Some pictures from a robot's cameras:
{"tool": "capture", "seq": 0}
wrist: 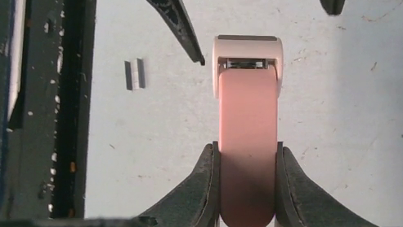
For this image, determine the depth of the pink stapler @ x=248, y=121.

0.130 meters.

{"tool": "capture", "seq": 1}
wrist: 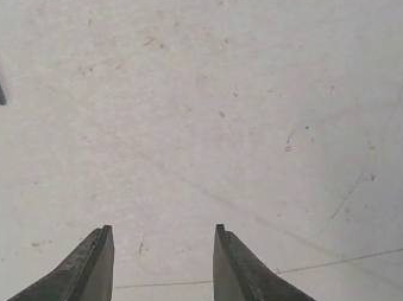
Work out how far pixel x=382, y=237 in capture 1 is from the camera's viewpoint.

0.223 meters.

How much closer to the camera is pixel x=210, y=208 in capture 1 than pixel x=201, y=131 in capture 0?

0.050 meters.

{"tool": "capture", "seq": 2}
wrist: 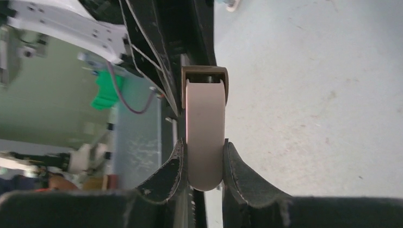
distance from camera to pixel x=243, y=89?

0.410 meters.

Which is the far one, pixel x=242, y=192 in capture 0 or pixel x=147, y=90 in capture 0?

Pixel x=147, y=90 in capture 0.

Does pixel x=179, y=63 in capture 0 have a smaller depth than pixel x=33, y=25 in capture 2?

Yes.

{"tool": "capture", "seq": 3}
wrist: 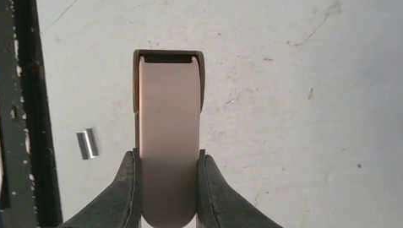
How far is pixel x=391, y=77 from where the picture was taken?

0.223 meters.

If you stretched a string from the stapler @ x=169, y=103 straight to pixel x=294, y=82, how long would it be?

0.138 meters.

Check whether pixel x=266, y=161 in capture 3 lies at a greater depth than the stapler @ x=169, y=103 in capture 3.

Yes.

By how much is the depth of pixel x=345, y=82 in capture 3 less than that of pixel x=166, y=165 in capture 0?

0.068 meters.

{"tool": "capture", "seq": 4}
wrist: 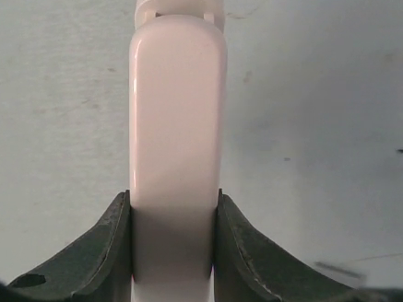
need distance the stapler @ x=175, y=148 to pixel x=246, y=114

0.129 meters.

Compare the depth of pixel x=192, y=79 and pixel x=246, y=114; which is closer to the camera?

Pixel x=192, y=79.

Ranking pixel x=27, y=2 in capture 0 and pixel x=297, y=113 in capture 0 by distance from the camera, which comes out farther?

Pixel x=27, y=2 in capture 0.

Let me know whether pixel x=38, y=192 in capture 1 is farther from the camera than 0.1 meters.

Yes.

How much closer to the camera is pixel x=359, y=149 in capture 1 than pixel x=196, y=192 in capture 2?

0.229 meters.

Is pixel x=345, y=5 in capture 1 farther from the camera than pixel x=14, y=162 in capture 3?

No.

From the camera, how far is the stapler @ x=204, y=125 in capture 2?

0.132 meters.

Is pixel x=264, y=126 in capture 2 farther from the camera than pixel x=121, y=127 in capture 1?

Yes.

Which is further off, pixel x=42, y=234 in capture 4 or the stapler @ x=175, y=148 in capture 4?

Pixel x=42, y=234 in capture 4.

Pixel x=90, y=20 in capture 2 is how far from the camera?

0.475 meters.

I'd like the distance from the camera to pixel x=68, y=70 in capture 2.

1.889 meters.

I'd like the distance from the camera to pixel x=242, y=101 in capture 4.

0.237 meters.

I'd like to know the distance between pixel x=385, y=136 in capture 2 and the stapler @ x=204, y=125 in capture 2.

0.209 meters.

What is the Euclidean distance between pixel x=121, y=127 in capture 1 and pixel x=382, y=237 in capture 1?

0.129 meters.

